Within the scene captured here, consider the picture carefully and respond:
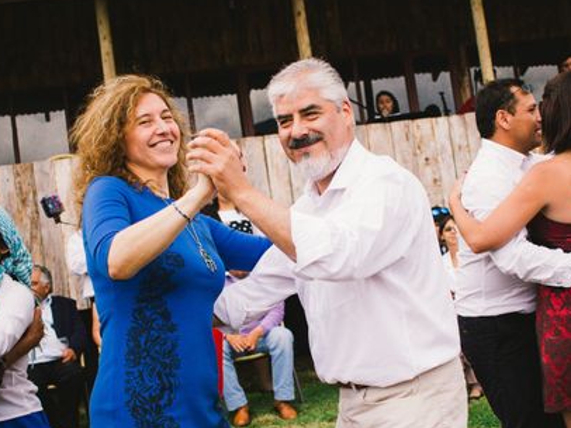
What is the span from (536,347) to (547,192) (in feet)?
2.50

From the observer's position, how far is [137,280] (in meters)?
2.36

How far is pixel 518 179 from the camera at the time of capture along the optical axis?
3.83 m

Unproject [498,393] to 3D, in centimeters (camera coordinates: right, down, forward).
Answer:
(100, 84, 362)

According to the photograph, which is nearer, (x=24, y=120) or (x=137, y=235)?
(x=137, y=235)

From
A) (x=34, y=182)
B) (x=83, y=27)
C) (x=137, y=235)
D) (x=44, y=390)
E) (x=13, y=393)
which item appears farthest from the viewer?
(x=83, y=27)

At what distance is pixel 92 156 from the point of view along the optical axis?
8.47 ft

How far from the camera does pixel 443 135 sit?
9.95 meters

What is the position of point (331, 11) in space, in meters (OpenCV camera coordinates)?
(0.75, -3.28, 12.76)

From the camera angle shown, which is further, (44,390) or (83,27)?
(83,27)

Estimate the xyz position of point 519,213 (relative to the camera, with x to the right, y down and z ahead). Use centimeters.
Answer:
(103, 0, 340)

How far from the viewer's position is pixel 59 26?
12.3 m

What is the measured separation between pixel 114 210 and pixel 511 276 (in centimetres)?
207

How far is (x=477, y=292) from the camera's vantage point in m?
3.72

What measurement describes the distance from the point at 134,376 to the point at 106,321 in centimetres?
20

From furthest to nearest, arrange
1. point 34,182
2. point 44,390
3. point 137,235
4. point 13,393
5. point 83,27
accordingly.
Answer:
point 83,27
point 34,182
point 44,390
point 13,393
point 137,235

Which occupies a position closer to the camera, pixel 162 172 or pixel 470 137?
pixel 162 172

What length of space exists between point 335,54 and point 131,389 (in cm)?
1096

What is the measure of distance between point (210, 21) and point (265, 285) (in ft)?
33.8

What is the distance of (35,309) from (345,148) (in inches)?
80.2

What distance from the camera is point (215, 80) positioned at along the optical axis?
12782mm

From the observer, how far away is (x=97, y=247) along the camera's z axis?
226cm

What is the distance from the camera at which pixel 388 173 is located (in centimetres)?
234
